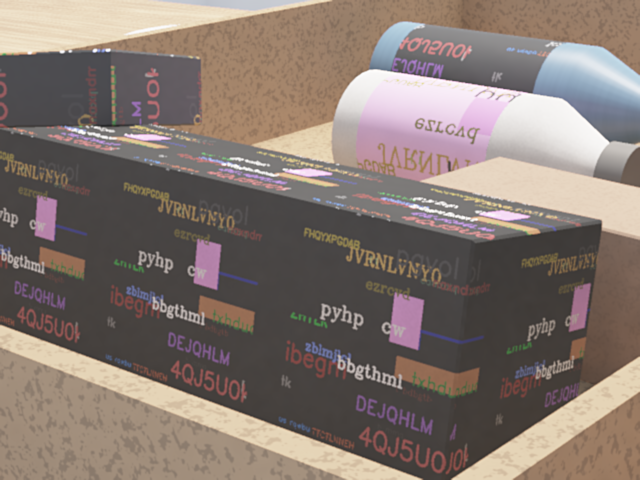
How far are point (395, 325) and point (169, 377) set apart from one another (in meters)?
0.090

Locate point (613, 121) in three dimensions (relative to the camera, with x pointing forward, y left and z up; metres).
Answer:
(0.713, -0.149, 0.060)

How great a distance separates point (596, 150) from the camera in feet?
1.996

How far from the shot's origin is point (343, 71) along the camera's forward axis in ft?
2.745

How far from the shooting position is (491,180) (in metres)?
0.512

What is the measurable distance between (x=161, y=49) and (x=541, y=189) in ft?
0.915

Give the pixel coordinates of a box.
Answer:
[99,89]

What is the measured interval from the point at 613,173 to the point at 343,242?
0.775ft

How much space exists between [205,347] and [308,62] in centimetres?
40.2

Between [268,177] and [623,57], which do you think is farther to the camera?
[623,57]

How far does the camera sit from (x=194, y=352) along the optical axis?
0.434 metres

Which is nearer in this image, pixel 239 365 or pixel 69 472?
pixel 69 472

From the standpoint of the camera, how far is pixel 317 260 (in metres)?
0.401

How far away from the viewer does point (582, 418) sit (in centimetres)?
28.4

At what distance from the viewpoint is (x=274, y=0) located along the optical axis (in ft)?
14.856

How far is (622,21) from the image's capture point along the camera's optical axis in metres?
0.852

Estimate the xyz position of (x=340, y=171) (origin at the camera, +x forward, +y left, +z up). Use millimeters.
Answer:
(468, -7, 23)

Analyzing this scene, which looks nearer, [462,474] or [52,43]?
[462,474]
